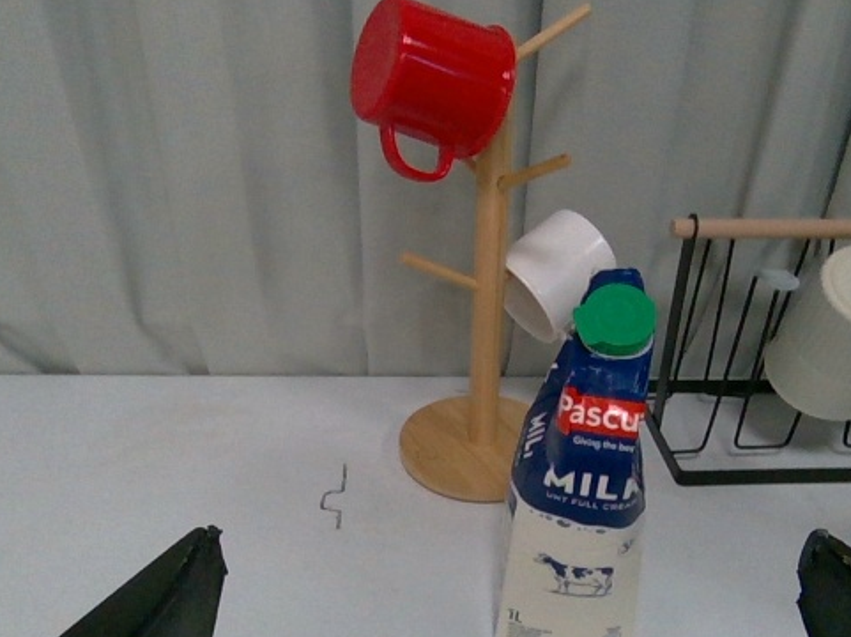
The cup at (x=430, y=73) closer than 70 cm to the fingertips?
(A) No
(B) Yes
(B) Yes

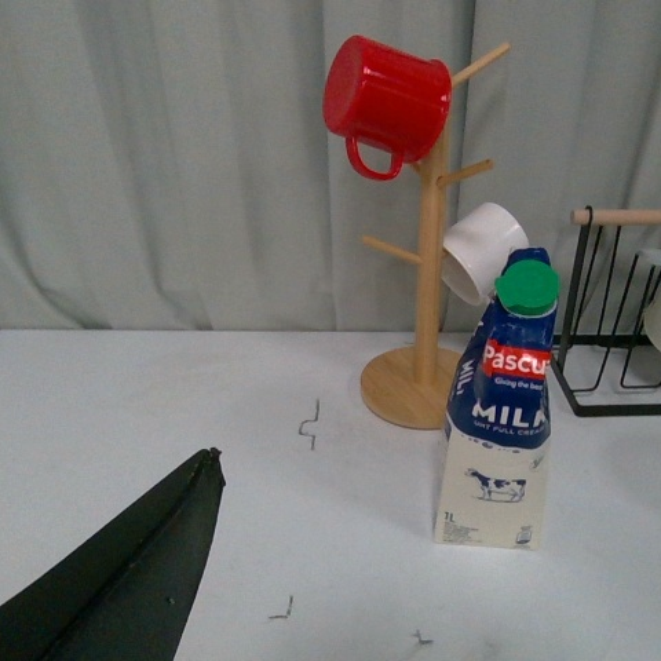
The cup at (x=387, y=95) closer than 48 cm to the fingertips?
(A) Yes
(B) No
(A) Yes

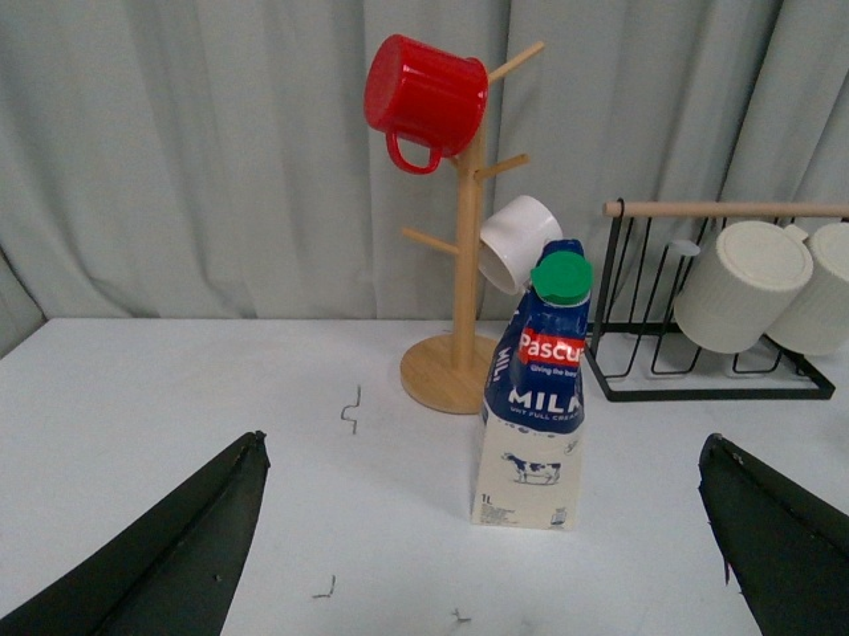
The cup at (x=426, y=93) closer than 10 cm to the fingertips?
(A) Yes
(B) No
(B) No

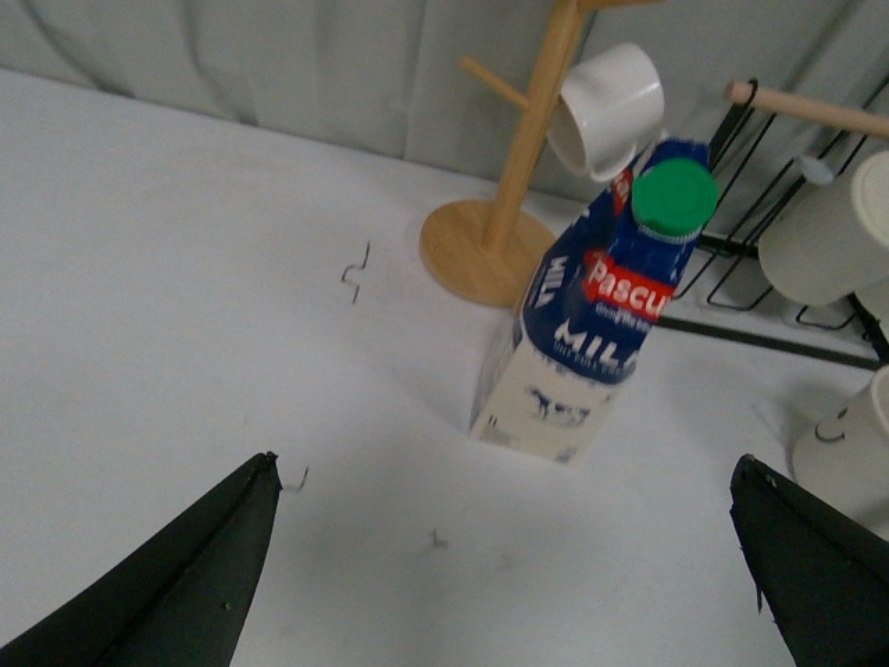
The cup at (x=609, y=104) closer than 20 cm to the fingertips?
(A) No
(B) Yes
(A) No

